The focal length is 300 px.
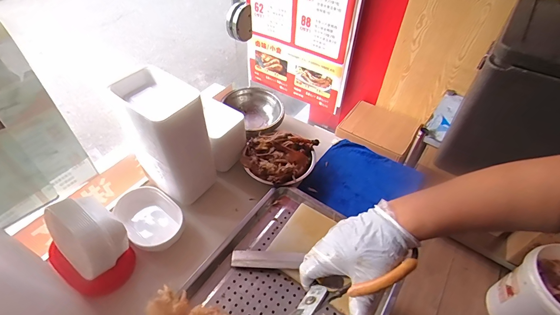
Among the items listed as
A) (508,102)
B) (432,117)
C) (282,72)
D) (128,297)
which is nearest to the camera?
(128,297)

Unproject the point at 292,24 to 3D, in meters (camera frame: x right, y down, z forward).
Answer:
(0.070, -0.734, 1.635)

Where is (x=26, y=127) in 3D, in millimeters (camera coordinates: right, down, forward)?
(-434, -52, 509)

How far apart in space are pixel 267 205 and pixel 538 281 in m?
1.12

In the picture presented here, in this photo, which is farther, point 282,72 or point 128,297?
point 282,72

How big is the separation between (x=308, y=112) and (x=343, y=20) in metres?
0.75

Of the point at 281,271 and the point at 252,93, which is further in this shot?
the point at 252,93

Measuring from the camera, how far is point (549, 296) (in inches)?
41.71

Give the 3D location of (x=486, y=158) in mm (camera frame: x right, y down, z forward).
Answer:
(688, 3, 989)

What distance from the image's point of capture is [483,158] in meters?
1.00

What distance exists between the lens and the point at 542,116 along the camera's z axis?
2.706 feet

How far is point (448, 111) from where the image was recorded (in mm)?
1445

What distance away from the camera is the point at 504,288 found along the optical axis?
1247 millimetres

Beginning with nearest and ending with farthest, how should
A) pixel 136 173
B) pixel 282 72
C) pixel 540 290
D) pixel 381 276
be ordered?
pixel 381 276 → pixel 136 173 → pixel 540 290 → pixel 282 72

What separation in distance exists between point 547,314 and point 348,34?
54.96 inches

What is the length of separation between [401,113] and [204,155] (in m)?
1.46

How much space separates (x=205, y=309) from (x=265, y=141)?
0.55m

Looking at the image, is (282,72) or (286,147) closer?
(286,147)

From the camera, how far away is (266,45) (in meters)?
1.83

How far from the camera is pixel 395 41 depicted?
1419mm

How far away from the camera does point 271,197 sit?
727mm

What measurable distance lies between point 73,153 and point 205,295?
0.39m

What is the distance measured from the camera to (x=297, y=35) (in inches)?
65.70
